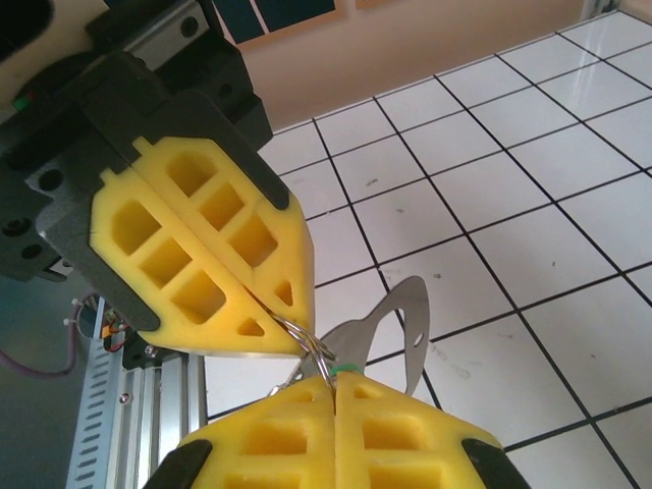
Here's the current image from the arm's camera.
less depth (the point at (319, 304) vs the point at (343, 61)) ... point at (319, 304)
camera range to the point at (267, 387) (cm) ... 37.0
the point at (290, 320) depth estimate (cm) ... 10.0
